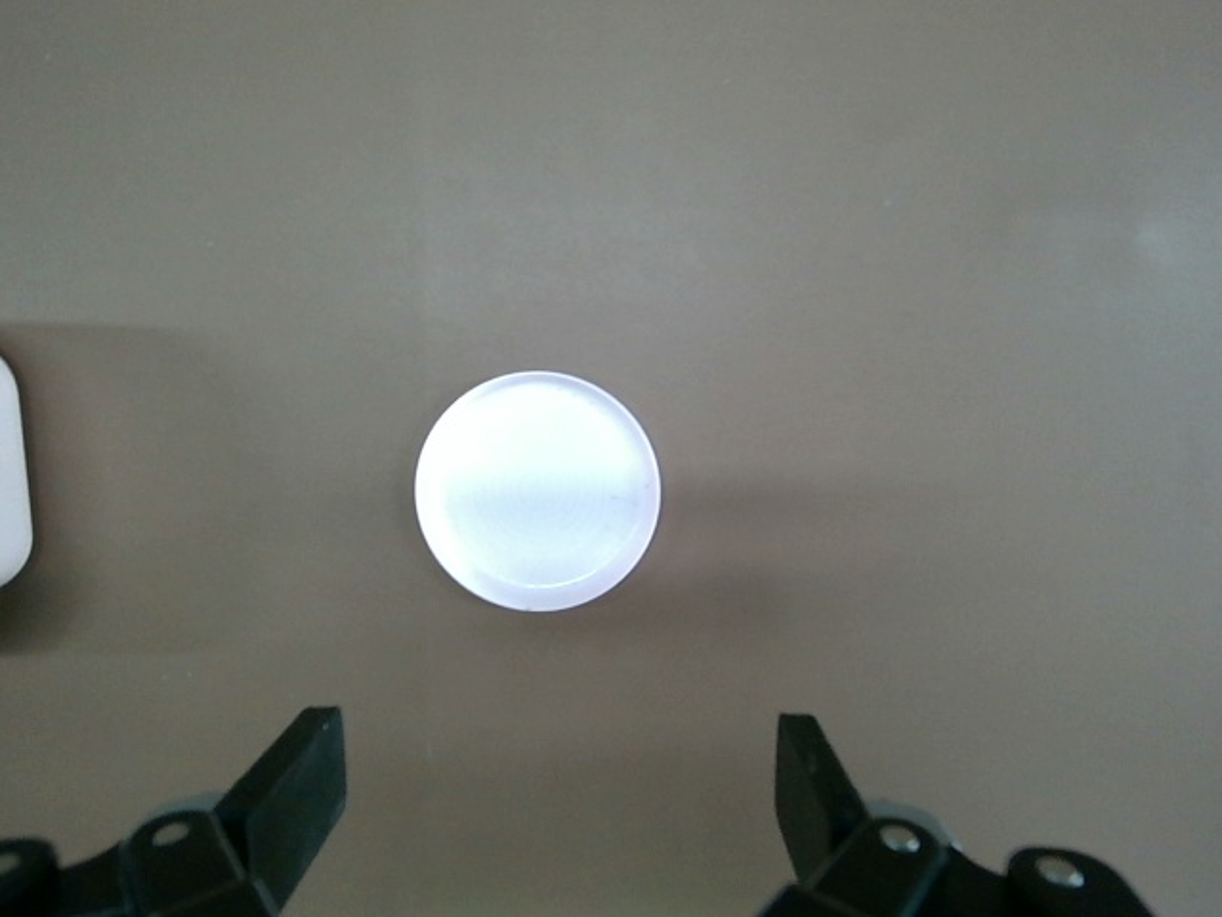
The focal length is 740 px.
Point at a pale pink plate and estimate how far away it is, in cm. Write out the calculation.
Position in the image: (537, 490)
Edge pixels: (452, 405), (623, 577)
Span in the image = √((623 - 452)² + (577 - 405)²) = 243 px
True span ≈ 18.5 cm
Distance from the camera = focal length · true span / span in the image = 740 · 18.5 / 243 = 56.3 cm
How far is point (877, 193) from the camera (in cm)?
55.4
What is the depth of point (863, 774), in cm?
62.0
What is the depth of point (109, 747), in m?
0.601
